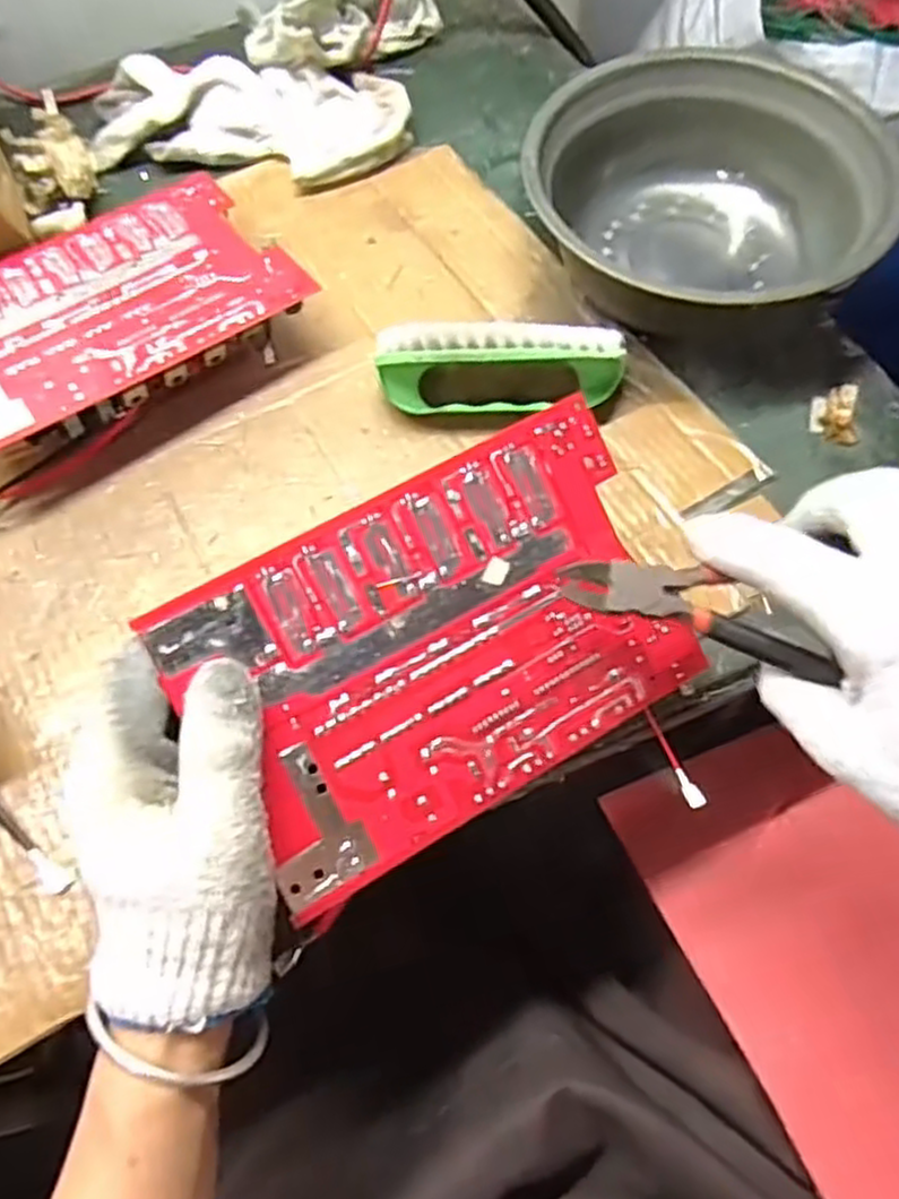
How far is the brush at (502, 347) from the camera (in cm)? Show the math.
Opposite edges: (376, 371), (626, 364)
Real size parallel to the image plane ≈ 12.6 cm
Size in the image = √((626 - 376)² + (371 - 364)²) = 250 px
Focal length ≈ 810 px
Distance from the camera = focal length × real size / size in the image = 810 × 12.6 / 250 = 40.8 cm
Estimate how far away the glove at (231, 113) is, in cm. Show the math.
Opposite edges: (98, 107), (412, 136)
Real size parallel to the image plane ≈ 20.4 cm
Size in the image = √((412 - 98)² + (136 - 107)²) = 315 px
Distance from the camera = focal length × real size / size in the image = 810 × 20.4 / 315 = 52.5 cm
